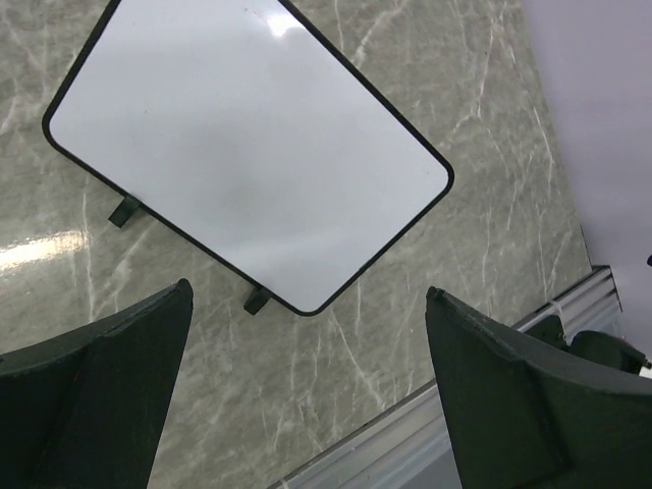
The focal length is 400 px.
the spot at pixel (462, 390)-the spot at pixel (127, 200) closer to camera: The spot at pixel (462, 390)
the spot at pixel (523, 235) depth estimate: 24.8 inches
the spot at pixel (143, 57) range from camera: 11.8 inches
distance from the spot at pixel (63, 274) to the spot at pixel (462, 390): 13.9 inches
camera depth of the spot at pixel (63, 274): 13.5 inches
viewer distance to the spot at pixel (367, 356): 18.9 inches
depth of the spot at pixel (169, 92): 12.3 inches
